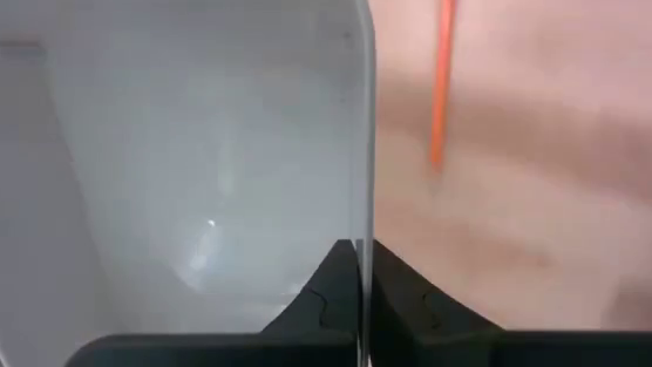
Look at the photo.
Input: Tell me the distance from the viewpoint to the surface at [624, 314].
Output: 8.8 in
Input: Camera-to-surface at [561, 300] range?
Output: 9.2 in
Input: What's the z-distance of the surface at [384, 47] from the camera?
Output: 10.2 in
Input: Less than 7 in between the lens and the surface at [486, 206]?
Output: no
Input: What depth would a depth sensor at the camera report for the surface at [551, 42]?
Output: 8.7 in
Input: Which one is closer to the lens, the surface at [604, 271] or the surface at [126, 298], in this image?
Output: the surface at [126, 298]
